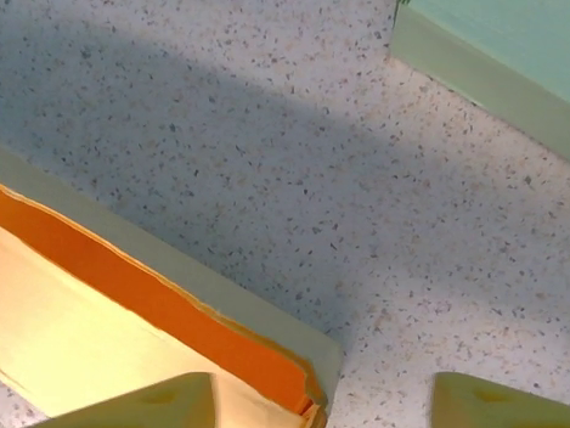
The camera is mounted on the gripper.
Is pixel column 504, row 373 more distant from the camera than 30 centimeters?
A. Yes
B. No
B
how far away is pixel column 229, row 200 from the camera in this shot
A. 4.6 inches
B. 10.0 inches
B
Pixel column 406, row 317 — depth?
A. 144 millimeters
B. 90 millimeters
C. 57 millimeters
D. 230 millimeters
D
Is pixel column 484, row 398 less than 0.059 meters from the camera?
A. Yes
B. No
B
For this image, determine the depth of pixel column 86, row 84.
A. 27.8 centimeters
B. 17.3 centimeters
A
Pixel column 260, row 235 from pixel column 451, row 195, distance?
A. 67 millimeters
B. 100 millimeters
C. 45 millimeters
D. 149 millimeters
B
